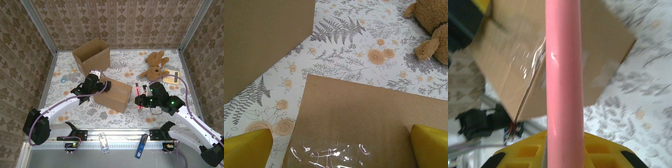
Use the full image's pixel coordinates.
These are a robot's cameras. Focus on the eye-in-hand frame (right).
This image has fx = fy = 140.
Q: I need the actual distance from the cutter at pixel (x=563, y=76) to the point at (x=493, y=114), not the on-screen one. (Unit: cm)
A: about 48.4 cm
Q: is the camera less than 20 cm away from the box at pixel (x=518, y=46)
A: yes
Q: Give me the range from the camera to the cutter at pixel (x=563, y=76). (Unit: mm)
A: about 46 mm
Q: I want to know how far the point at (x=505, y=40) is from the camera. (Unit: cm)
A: about 14.8 cm
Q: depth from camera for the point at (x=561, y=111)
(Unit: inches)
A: about 1.8 in
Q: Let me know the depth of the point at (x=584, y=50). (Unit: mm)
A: about 141 mm
